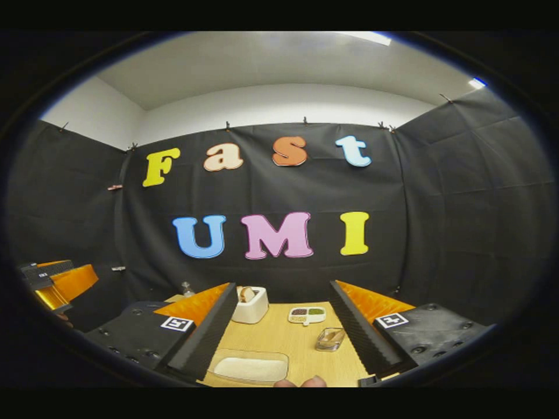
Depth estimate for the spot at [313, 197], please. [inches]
I'd estimate 34.9 inches.

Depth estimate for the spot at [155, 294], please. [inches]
I'd estimate 32.0 inches.

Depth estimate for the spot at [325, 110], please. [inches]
I'd estimate 37.8 inches.

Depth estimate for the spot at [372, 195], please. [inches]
I'd estimate 34.2 inches.

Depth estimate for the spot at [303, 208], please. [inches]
I'd estimate 34.9 inches.

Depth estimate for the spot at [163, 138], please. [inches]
I'd estimate 40.5 inches.

